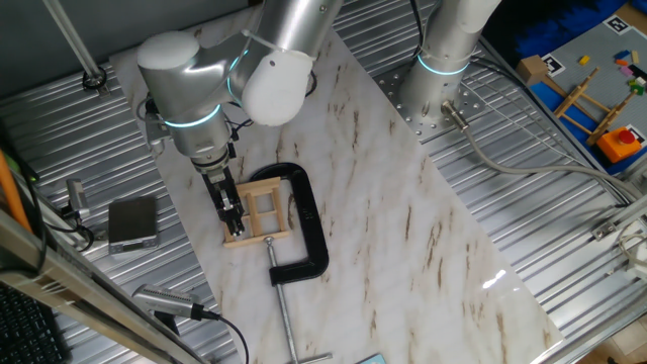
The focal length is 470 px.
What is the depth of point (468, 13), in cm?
90.5
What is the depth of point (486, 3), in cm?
89.9
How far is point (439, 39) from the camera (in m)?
1.001
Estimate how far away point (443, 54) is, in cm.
102.5
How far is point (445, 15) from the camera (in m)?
0.952
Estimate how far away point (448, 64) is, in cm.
104.7
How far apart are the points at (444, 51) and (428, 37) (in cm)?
4.7
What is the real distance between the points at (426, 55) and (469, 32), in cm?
11.8
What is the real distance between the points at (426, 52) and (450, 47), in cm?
6.7
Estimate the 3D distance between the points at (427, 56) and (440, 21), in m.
0.100
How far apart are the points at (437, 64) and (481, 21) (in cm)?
13.7
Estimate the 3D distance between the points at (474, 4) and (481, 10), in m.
0.036
